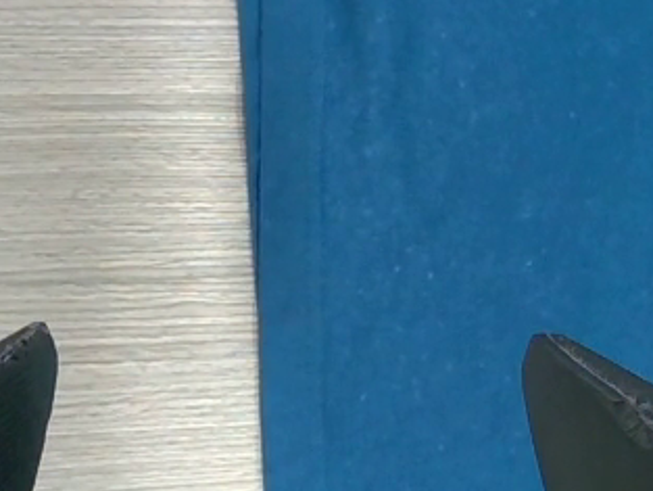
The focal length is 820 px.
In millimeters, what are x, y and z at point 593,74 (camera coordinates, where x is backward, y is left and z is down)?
(-337, -110, -70)

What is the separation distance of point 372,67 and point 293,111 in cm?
3.6

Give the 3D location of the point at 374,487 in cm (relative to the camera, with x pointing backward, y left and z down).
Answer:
(-32.8, -1.9, 9.7)

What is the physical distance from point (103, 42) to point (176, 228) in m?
0.07

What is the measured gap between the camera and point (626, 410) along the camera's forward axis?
0.344 ft

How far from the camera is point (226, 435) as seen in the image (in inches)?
12.51

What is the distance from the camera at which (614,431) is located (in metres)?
0.11

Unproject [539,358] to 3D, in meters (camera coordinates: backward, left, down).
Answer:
(-0.143, -0.037, 0.020)

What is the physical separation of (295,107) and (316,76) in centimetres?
1.5

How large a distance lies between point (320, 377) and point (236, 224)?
68 mm

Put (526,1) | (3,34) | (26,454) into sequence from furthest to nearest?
(526,1), (3,34), (26,454)

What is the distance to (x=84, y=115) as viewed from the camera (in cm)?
30.5

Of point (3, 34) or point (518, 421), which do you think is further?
point (518, 421)

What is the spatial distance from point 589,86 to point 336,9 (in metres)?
0.11

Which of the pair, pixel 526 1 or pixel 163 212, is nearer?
pixel 163 212

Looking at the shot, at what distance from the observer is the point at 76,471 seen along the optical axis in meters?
0.31

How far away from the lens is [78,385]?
30.8 centimetres

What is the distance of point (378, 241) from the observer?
325 mm

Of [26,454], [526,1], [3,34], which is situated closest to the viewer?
[26,454]

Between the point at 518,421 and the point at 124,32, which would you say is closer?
the point at 124,32

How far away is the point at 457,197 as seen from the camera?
1.081ft

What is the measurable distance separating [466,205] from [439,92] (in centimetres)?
4.6

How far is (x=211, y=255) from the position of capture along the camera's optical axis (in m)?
0.32
